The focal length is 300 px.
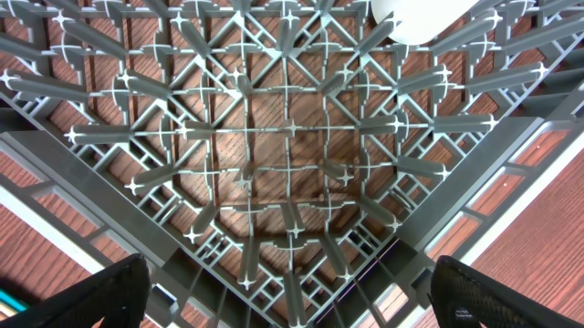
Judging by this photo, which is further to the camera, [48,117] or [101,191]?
[48,117]

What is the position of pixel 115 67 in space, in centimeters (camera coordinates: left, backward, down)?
(16.6, -28.1, -9.1)

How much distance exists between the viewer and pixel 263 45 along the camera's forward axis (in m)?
0.279

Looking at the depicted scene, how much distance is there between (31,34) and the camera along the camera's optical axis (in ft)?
0.852

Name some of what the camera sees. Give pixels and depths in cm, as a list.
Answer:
- grey rack (275, 155): 29.8 cm

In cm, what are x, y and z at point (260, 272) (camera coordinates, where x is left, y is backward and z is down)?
(2.9, -30.1, 11.2)

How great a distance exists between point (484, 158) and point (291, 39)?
0.204 metres

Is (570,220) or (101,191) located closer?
(101,191)

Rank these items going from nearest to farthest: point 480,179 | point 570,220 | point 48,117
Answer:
point 480,179, point 48,117, point 570,220

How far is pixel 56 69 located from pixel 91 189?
12.7cm

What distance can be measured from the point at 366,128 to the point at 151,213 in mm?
222

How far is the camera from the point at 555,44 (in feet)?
0.941

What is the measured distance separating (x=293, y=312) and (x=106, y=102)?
0.255 metres

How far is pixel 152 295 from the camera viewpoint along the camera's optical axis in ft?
0.713

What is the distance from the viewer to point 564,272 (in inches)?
13.24

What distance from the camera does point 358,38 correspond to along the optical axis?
27.7 centimetres

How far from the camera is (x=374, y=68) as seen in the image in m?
0.282

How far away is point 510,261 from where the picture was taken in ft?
1.086
